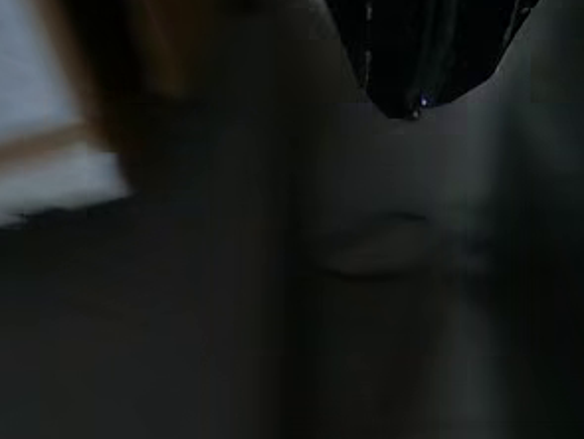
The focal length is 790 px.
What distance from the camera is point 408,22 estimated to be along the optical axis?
87 millimetres

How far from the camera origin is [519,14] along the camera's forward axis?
8.6 centimetres

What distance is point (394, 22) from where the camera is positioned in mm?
87

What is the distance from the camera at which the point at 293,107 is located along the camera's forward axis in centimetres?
83.0

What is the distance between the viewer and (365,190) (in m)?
0.812

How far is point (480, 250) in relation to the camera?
801 millimetres
